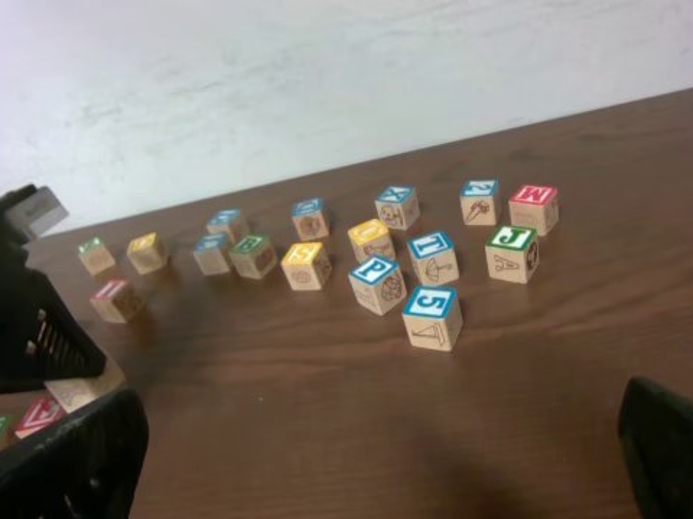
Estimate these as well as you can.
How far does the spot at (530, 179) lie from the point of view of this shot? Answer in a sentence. The z-distance from the camera to the spot at (530, 179) is 46.0 centimeters.
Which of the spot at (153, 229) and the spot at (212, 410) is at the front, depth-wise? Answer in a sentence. Looking at the spot at (153, 229) and the spot at (212, 410), the camera sits closer to the spot at (212, 410).
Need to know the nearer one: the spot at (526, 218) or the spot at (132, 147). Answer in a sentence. Out of the spot at (526, 218) and the spot at (132, 147), closest to the camera is the spot at (526, 218).
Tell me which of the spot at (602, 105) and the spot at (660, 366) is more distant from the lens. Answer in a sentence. Of the spot at (602, 105) and the spot at (660, 366), the more distant from the viewpoint is the spot at (602, 105).
